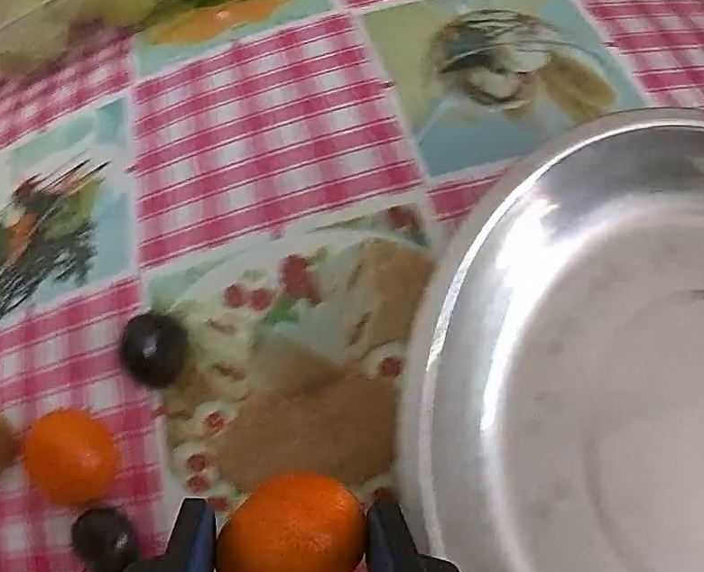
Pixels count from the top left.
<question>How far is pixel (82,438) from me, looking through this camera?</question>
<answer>16.7cm</answer>
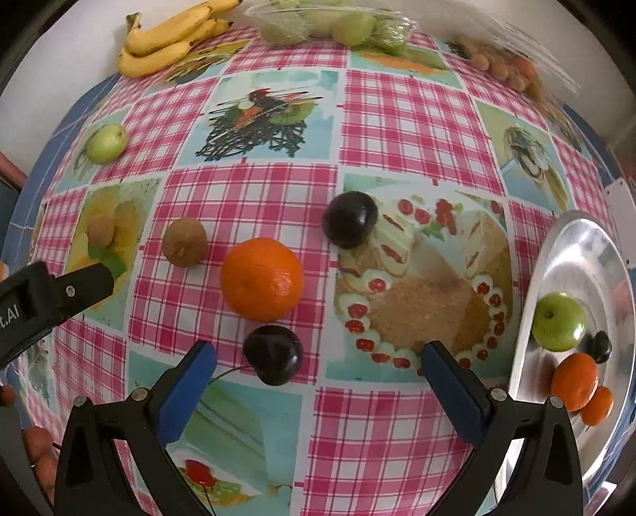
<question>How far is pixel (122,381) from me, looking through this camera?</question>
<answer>11.0cm</answer>
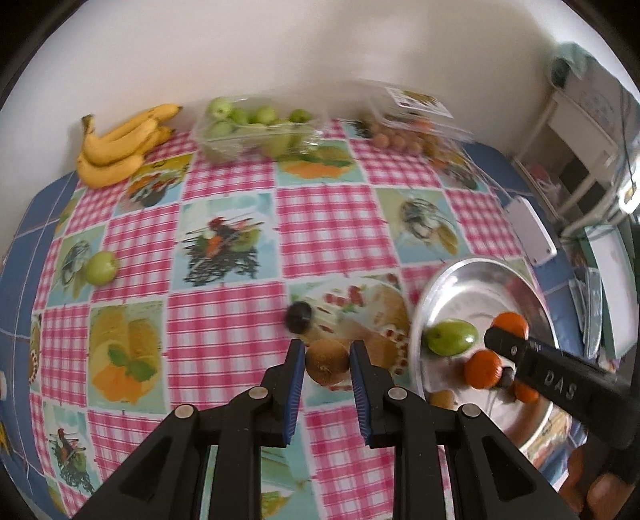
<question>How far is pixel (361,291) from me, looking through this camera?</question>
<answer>23.9cm</answer>
